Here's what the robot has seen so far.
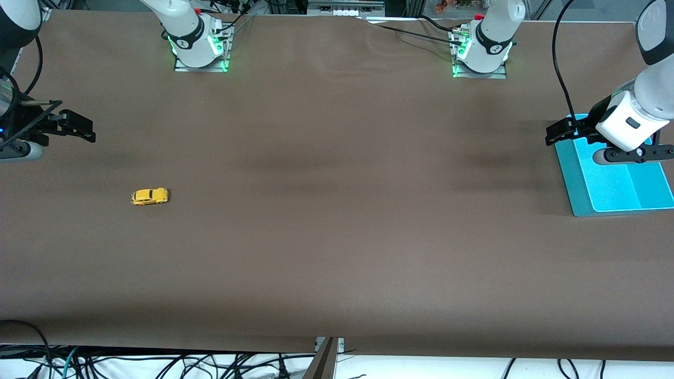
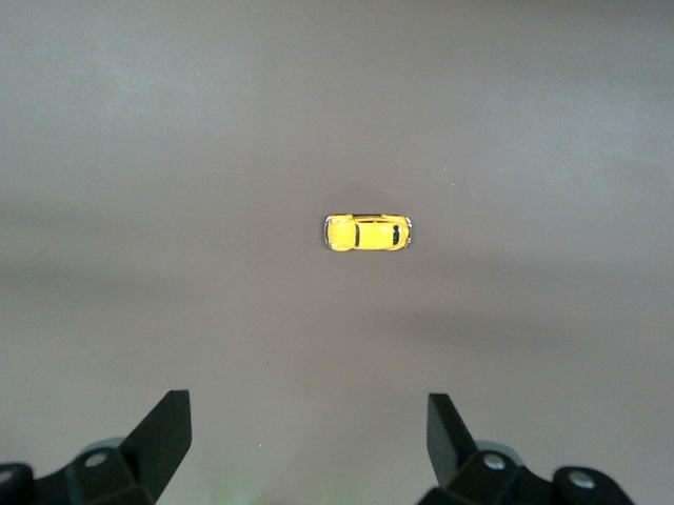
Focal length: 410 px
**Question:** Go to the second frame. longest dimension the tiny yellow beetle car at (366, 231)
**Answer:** ~0.110 m.

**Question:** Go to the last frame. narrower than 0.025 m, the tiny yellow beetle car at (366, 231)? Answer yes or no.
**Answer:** No.

